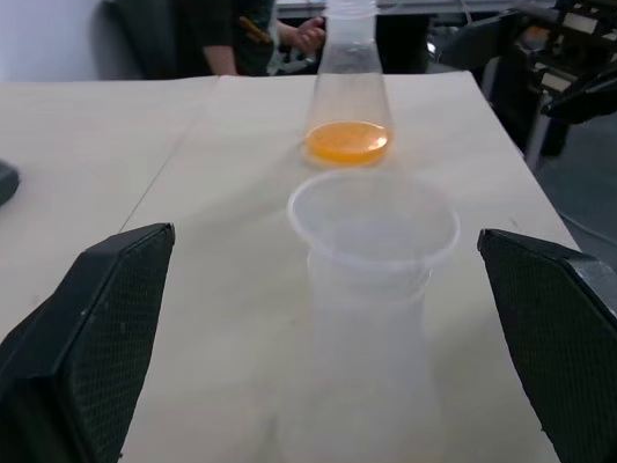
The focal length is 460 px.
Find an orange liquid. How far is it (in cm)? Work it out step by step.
Pixel: (347, 141)
Endpoints: (306, 143), (388, 143)
Size in pixels = 388 − 306 = 82 px
Real size ≈ 9.1 cm
Distance = focal length × real size ÷ size in pixels = 460 × 9.1 ÷ 82 = 51.0 cm
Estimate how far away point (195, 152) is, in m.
0.54
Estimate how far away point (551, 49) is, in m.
0.27
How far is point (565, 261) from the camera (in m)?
0.07
